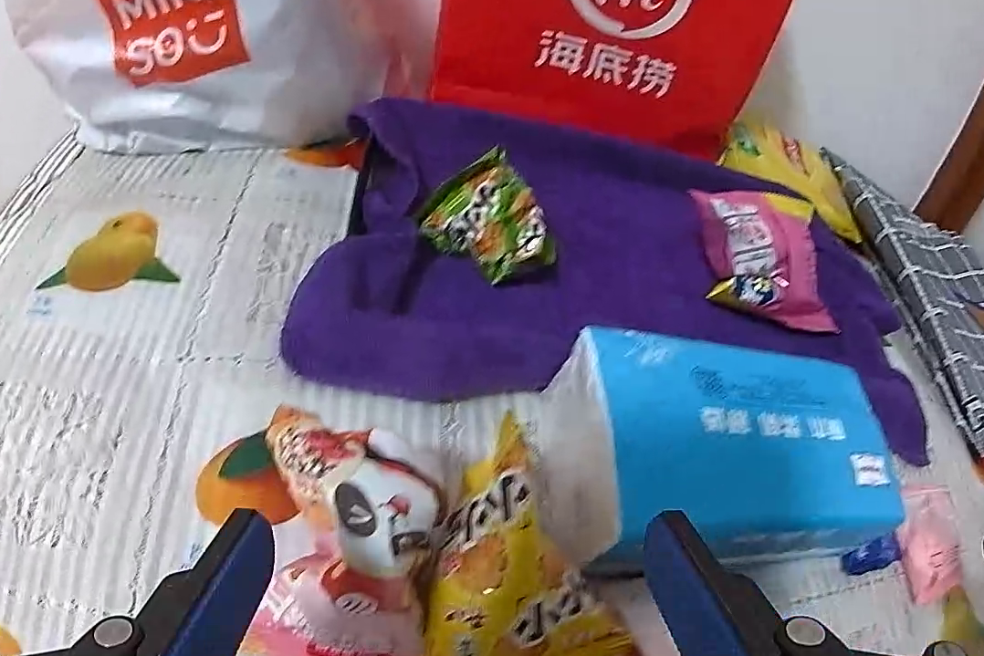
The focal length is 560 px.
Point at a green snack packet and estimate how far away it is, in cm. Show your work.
Position in the image: (486, 213)
Edge pixels: (453, 177), (517, 272)
Apparent size = sqrt((517 - 453)**2 + (272 - 177)**2) = 115 px
Real size ~ 5.9 cm
Distance from the camera = focal length * real size / apparent size = 560 * 5.9 / 115 = 28.7 cm
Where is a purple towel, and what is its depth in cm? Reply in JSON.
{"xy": [394, 317], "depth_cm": 22.4}
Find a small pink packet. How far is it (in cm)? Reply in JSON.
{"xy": [926, 535], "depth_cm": 22.3}
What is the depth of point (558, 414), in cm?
23.2
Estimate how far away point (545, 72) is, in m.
0.340
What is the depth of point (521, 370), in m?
0.239
